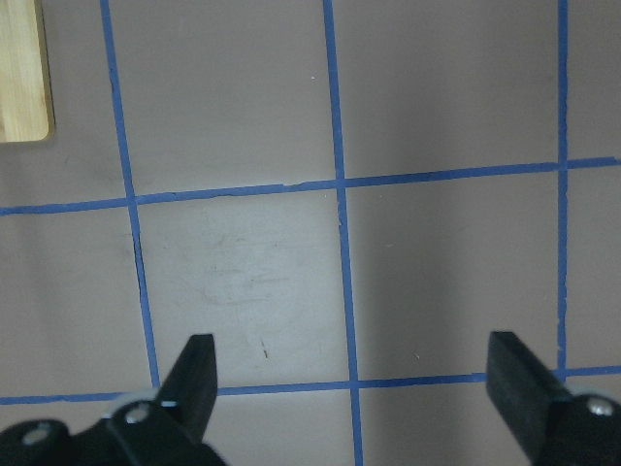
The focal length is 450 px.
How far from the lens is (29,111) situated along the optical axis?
1.620ft

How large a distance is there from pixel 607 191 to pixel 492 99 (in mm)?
160

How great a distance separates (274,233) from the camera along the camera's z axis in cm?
50.9

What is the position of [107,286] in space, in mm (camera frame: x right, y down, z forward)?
(-245, 65, 527)

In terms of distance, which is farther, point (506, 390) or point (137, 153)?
point (137, 153)

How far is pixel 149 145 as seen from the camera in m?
0.500

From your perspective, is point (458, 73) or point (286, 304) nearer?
point (458, 73)

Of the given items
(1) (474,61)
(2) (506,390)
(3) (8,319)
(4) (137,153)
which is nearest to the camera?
(2) (506,390)

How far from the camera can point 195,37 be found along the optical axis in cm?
48.0

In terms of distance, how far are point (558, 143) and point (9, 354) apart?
67.7 centimetres

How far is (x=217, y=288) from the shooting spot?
522 millimetres

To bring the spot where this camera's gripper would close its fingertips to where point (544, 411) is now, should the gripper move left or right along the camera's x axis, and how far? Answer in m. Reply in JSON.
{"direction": "right", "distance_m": 0.042}

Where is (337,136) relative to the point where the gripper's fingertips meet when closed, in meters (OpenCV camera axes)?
(0.009, -0.141, 0.330)

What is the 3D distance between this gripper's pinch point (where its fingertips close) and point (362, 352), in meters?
0.383

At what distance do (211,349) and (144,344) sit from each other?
446mm

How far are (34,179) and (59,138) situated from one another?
0.056m

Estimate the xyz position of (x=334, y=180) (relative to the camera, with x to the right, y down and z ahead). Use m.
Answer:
(0.017, -0.056, 0.496)

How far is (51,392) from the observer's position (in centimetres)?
55.2

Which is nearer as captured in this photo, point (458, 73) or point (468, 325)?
point (458, 73)

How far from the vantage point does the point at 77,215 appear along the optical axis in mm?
516

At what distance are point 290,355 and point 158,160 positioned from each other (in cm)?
26.8

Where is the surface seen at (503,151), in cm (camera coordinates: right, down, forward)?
(19.7, -8.5, 48.4)

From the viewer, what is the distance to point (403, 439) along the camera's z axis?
0.540 metres

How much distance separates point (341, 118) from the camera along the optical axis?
48.6 cm

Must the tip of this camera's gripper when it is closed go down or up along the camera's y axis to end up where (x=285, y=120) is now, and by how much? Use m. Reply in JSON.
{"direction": "up", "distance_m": 0.158}

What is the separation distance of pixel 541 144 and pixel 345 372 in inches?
13.09

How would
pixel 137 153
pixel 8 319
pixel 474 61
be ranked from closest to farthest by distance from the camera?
pixel 474 61
pixel 137 153
pixel 8 319
